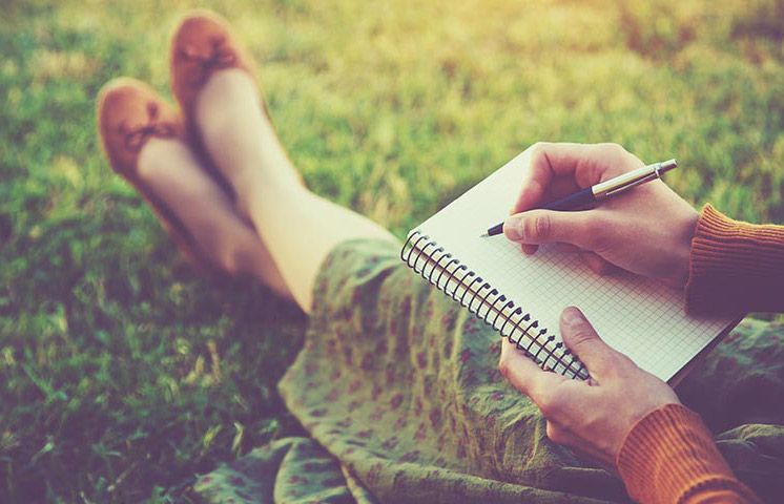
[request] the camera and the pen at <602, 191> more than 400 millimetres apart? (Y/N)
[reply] Y
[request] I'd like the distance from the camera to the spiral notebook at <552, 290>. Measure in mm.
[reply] About 713 millimetres.
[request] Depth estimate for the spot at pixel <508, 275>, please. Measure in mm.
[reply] Roughly 715 millimetres.
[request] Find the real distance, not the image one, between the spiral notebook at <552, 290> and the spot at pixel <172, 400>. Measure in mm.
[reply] Around 367 millimetres, point to point.
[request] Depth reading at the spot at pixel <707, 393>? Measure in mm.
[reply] It's 744 millimetres away.
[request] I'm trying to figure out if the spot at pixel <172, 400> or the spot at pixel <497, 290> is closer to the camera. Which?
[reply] That's the spot at pixel <497, 290>.
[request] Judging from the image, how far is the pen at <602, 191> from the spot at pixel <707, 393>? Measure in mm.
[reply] It comes to 158 millimetres.
